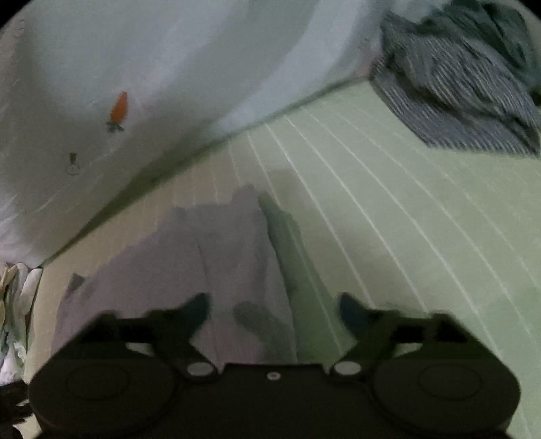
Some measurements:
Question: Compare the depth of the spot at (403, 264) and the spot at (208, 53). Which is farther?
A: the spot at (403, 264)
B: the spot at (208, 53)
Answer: B

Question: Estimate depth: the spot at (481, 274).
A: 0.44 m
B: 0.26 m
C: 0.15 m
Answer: C

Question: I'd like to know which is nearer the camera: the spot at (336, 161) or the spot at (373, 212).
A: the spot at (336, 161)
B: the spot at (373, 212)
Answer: B

